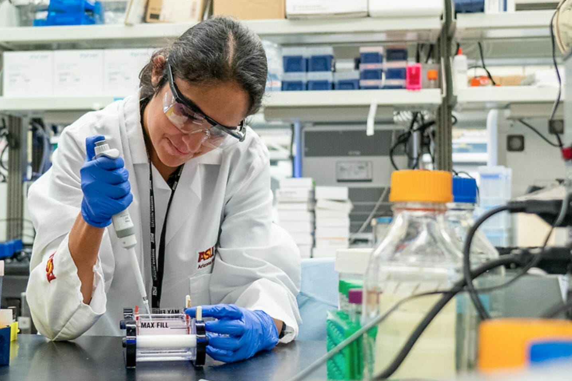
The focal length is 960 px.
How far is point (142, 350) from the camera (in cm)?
121.8
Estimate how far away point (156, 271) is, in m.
1.727
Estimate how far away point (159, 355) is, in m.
1.234
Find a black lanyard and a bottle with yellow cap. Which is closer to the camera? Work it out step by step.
Black lanyard: pixel (160, 260), depth ≈ 173.3 cm
Bottle with yellow cap: pixel (411, 274), depth ≈ 90.8 cm
Comparison: 90.8 < 173.3
Closer to the camera: bottle with yellow cap
